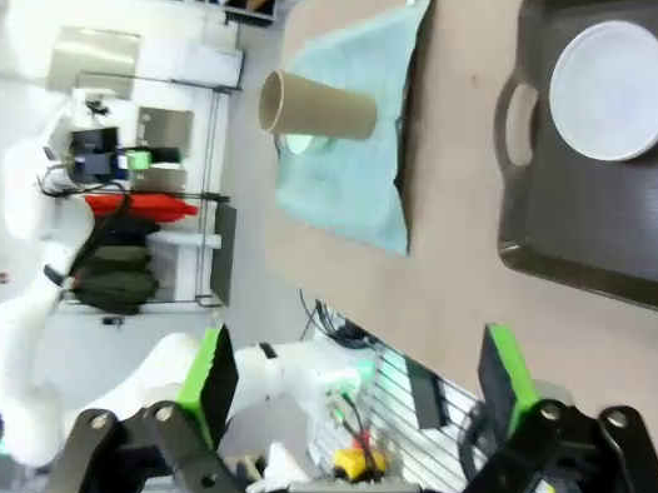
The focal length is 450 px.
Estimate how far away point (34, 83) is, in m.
3.078
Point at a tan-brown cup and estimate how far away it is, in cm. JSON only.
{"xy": [297, 105], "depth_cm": 56.8}
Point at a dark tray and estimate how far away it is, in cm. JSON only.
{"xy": [647, 230], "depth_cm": 32.2}
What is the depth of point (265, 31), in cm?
349.5
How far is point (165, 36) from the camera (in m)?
3.665
